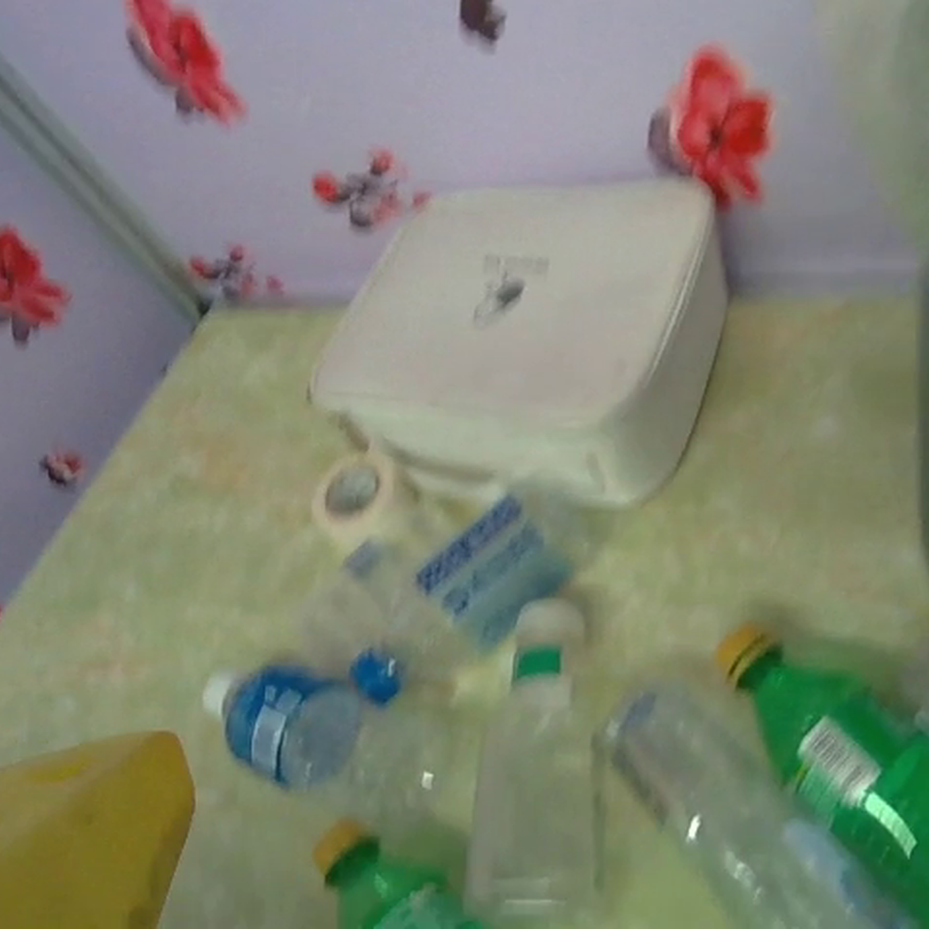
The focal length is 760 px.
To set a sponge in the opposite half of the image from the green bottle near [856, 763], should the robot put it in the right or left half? left
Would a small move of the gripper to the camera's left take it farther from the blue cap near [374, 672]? no
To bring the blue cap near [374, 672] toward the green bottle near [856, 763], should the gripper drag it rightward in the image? yes
